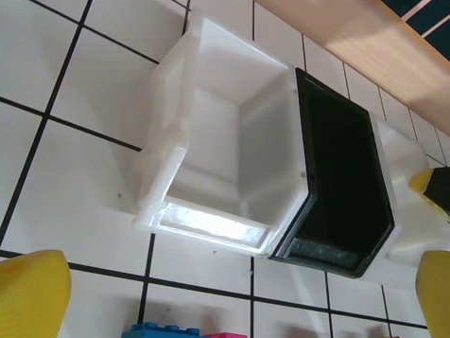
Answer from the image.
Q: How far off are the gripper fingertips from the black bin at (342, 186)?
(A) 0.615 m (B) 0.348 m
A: B
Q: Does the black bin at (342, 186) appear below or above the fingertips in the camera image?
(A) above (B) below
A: A
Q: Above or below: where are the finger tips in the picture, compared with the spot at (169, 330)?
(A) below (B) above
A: B
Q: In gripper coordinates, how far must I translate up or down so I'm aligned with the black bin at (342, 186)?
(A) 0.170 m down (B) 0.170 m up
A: A
